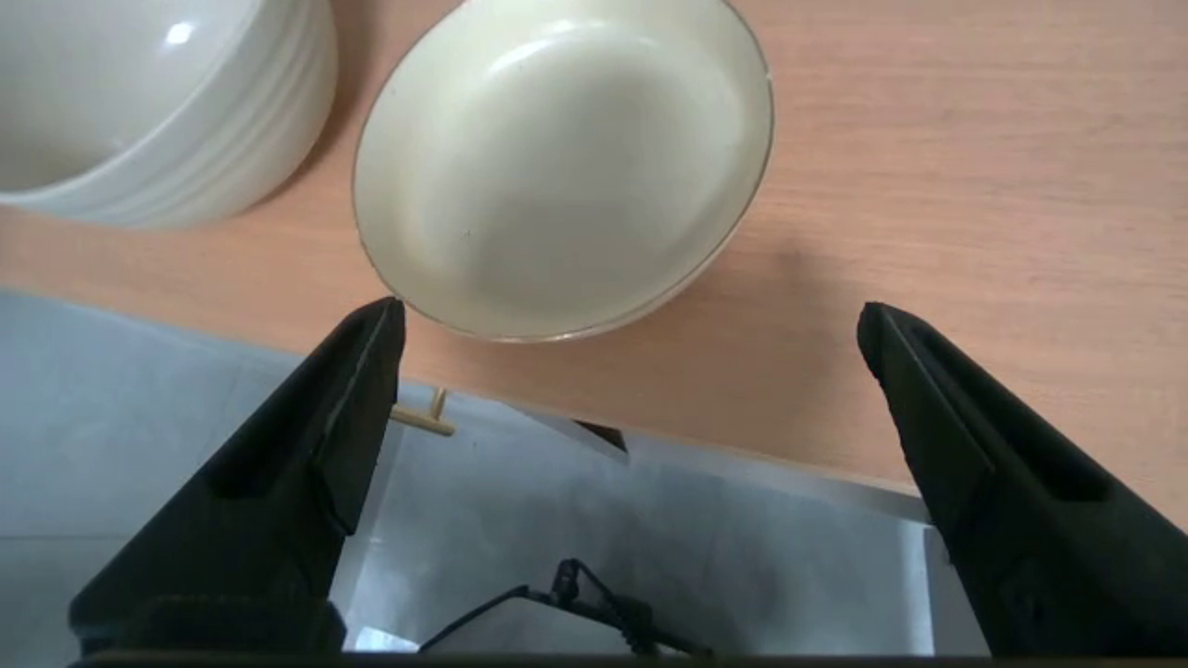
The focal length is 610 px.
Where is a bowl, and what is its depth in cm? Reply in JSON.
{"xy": [567, 140], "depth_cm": 24.1}
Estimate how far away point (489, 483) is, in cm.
101.9
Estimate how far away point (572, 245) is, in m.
0.225
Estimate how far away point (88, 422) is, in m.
0.578
